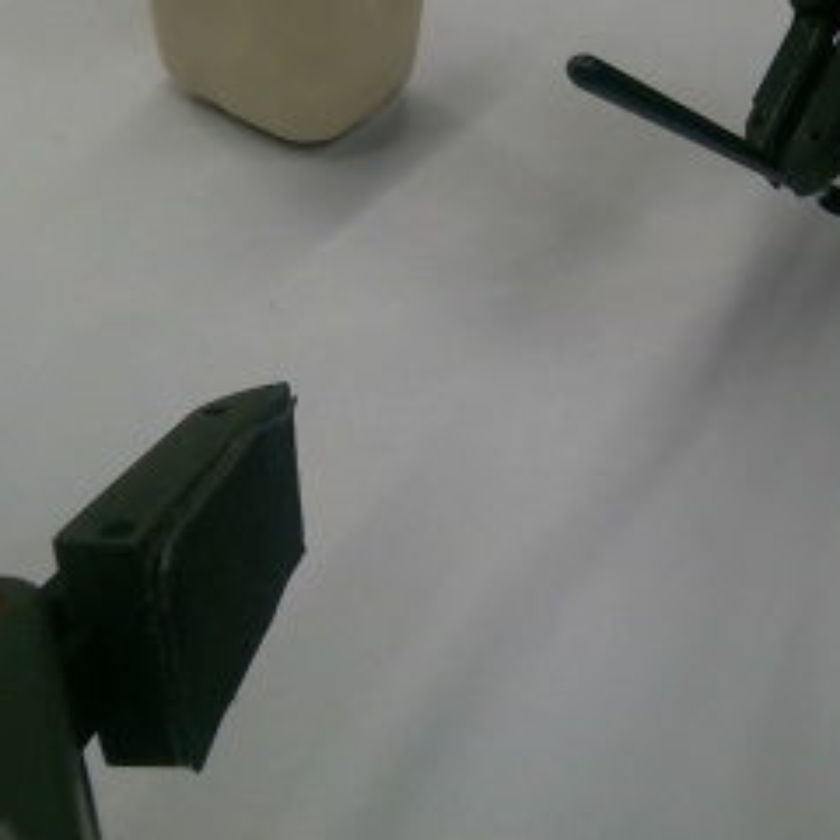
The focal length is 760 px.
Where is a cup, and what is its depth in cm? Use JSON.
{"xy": [292, 61], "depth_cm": 25.5}
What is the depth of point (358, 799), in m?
0.16
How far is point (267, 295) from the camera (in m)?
0.24
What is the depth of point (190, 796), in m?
0.16
